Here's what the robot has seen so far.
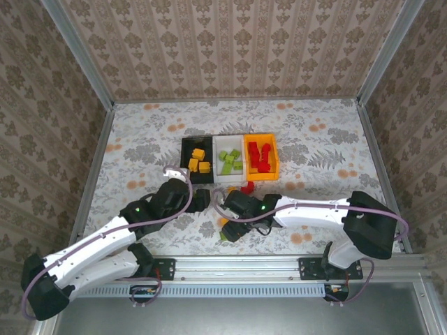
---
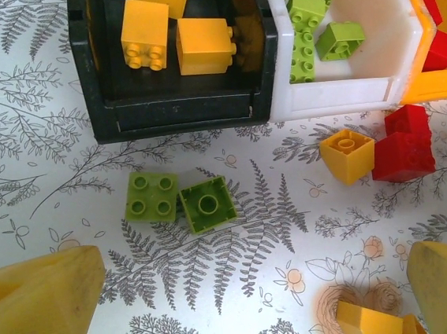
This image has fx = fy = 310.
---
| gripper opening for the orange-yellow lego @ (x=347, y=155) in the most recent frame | 0.042 metres |
